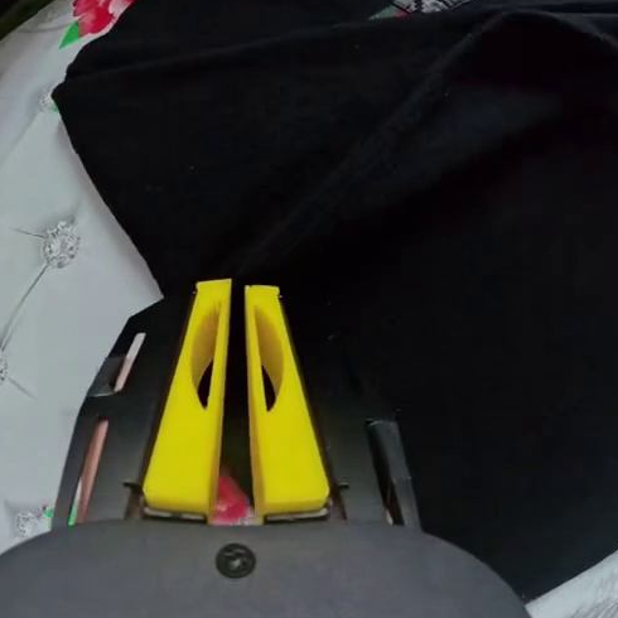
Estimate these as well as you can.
The point at [51, 34] sits 19.0 cm from the camera.
The Euclidean distance from the point at [51, 34] to the point at [435, 107] measures 31.2 cm.
Straight-line distance, the point at [126, 264] to the point at [386, 32]: 20.2 cm.
The distance from the camera to the point at [133, 396] is 7.5 cm.
Seen from the camera, the point at [124, 437] lies at a depth of 6.6 cm.
Seen from the camera, the point at [386, 32] lies at a depth of 16.7 cm.
